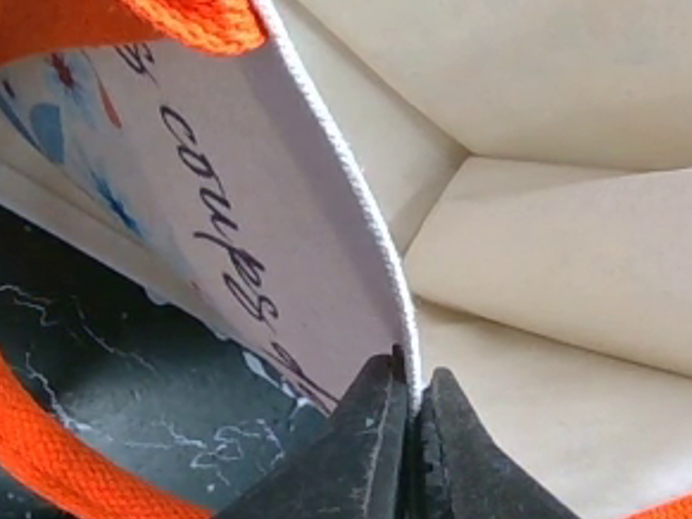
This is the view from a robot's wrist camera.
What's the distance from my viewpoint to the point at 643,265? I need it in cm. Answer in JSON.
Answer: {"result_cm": 27.2}
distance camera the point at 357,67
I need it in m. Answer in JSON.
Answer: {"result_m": 0.395}
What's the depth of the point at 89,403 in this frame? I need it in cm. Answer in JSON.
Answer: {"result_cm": 33.0}
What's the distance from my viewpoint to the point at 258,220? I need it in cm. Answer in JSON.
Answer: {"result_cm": 15.3}
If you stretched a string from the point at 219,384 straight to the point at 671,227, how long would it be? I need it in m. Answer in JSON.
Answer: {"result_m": 0.180}
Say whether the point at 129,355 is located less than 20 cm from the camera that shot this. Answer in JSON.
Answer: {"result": false}
